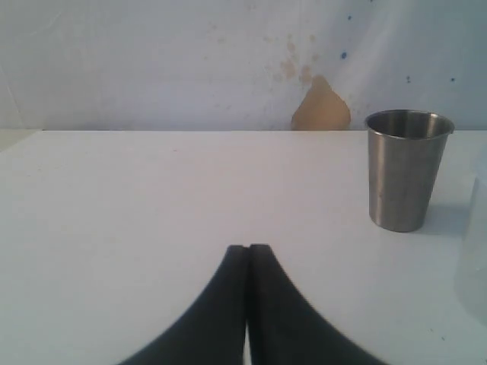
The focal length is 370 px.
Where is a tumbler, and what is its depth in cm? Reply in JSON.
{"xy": [405, 168], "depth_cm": 39.1}
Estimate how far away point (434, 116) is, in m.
0.427
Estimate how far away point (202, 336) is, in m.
0.068
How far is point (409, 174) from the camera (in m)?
0.394
